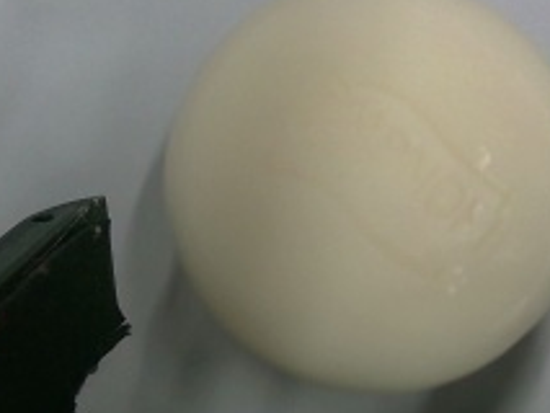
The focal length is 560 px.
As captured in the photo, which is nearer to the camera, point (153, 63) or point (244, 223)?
point (244, 223)

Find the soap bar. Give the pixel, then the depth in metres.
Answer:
(380, 174), 0.080 metres

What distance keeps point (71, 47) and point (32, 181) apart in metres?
0.03

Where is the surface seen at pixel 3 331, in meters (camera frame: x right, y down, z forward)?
(-0.031, 0.015, 0.067)

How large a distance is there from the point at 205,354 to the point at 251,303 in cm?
4.3

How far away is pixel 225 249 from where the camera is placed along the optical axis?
0.268ft

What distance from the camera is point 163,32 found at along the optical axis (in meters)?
0.12

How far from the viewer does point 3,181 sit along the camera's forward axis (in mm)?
124

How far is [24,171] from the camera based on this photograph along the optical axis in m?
0.12

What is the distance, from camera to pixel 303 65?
0.08 meters

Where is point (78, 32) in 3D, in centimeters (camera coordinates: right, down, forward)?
(-4.2, -3.8, 12.4)

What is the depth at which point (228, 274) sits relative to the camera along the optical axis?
82 millimetres

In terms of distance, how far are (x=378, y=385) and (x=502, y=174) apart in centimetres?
3.6

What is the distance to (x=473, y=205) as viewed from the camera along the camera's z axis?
3.09 inches

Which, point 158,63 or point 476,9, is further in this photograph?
point 158,63

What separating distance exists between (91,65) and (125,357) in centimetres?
6.3

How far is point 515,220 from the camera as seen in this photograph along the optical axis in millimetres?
78
